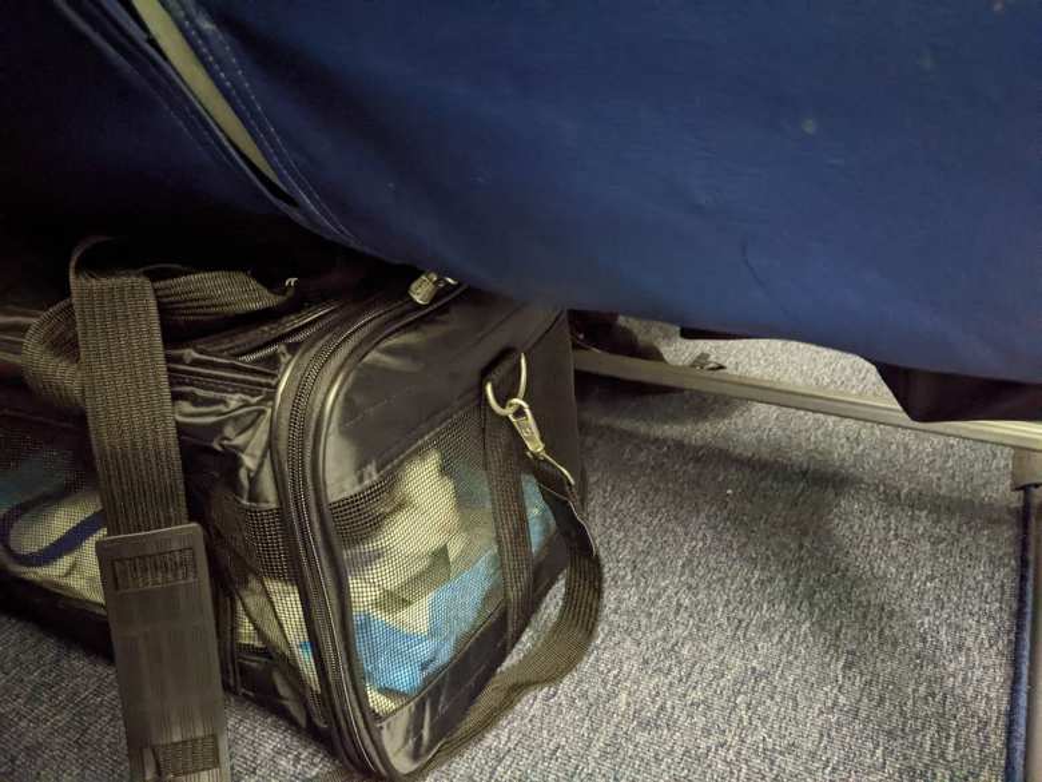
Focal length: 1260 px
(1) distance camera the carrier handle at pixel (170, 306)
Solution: 77.9 centimeters
